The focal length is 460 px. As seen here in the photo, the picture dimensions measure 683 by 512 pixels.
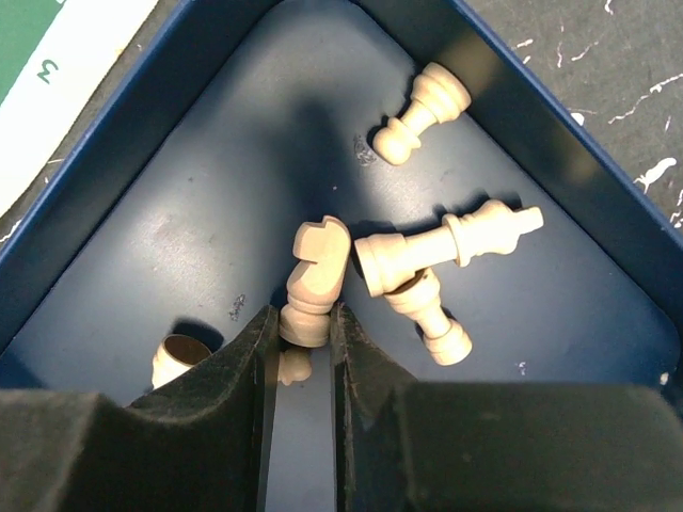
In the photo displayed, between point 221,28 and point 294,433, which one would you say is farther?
point 294,433

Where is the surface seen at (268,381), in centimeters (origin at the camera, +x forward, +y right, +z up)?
(11.1, -1.8, -3.0)

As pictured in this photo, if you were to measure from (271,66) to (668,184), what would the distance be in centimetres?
13.0

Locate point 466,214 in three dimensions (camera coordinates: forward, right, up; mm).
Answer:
(147, 39, 13)

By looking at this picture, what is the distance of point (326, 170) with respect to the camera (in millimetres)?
141

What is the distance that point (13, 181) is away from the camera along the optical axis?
0.449ft

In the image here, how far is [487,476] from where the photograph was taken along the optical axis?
0.030 m

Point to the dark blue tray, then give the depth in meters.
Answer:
(195,213), 0.142 meters

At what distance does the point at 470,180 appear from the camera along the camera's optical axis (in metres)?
0.144

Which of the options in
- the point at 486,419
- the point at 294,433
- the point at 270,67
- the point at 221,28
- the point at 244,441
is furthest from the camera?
the point at 294,433

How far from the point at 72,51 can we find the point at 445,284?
0.132 meters

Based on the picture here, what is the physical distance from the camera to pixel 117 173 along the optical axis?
4.60 inches

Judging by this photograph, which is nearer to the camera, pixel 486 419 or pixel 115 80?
pixel 486 419

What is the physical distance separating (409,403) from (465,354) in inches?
4.74

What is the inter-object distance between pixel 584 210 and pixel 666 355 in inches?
2.90

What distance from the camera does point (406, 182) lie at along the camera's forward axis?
143 millimetres

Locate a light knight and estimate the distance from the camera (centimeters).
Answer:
[318,267], 13.3 centimeters

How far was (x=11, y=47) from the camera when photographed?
128 mm

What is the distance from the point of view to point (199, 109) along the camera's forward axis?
0.134m
